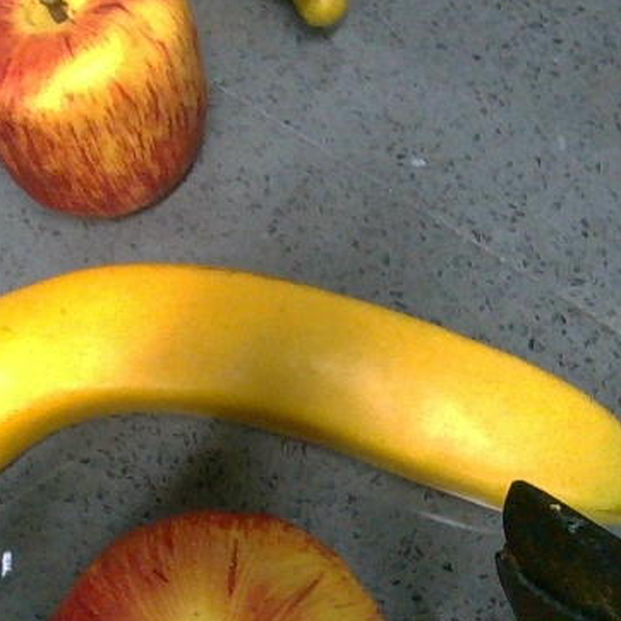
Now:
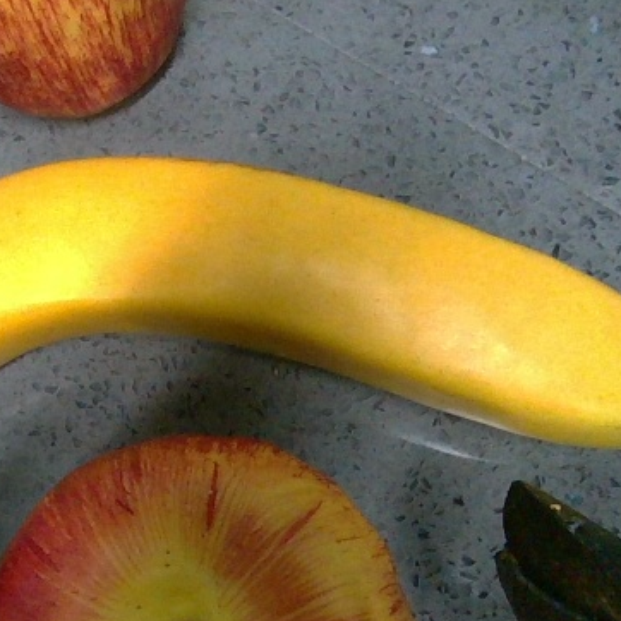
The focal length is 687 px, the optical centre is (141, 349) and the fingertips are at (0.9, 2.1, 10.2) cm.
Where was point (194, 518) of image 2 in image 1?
[218, 585]
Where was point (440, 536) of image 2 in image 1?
[431, 599]
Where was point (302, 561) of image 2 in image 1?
out of view
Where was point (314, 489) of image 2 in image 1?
[318, 562]
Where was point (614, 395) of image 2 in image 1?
[577, 480]
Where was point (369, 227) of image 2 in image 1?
[365, 332]
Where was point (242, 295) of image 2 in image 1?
[256, 387]
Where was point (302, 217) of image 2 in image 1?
[307, 322]
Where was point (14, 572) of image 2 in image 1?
out of view
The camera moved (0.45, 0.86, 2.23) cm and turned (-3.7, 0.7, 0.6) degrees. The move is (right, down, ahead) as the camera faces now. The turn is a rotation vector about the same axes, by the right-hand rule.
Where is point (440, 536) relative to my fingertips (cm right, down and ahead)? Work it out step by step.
In image 1: (431, 599)
Lens distortion: small
With the camera's turn undone = (431, 599) rotated by (3.7, -0.7, -0.6) degrees = (418, 546)
Disparity in x = 418 − 440 = -22 px
Pixels from centre = 418 − 141 = 277 px
Depth = (focal length × move right − pixels from centre × move ahead) ÷ disparity = (687 × 0.45 − 277 × 2.23) ÷ (-22) = (309.15 − 617.71) ÷ (-22) = -308.56 ÷ (-22) = 14.0 cm
Right of the camera = (x − centre x) × depth ÷ focal length = (440 − 141) × 14.0 ÷ 687 = 6.1 cm
Down from the camera = (y − centre y) × depth ÷ focal length = (536 − 349) × 14.0 ÷ 687 = 3.8 cm
Offset = (right, down, depth) − fingertips = (6.1, 3.8, 14.0) − (0.9, 2.1, 10.2) = (5.2, 1.7, 3.8) cm
Between the fingers? no
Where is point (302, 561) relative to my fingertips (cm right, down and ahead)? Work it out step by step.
In image 1: out of view, so can't triangulate
Estimated depth ≈ 8.9 cm
Right of the camera = (x − centre x) × depth ÷ focal length = (302 − 141) × 8.9 ÷ 687 = 2.1 cm
Down from the camera = (y − centre y) × depth ÷ focal length = (561 − 349) × 8.9 ÷ 687 = 2.7 cm
Offset = (right, down, depth) − fingertips = (2.1, 2.7, 8.9) − (0.9, 2.1, 10.2) = (1.2, 0.6, -1.3) cm
Between the fingers? yes
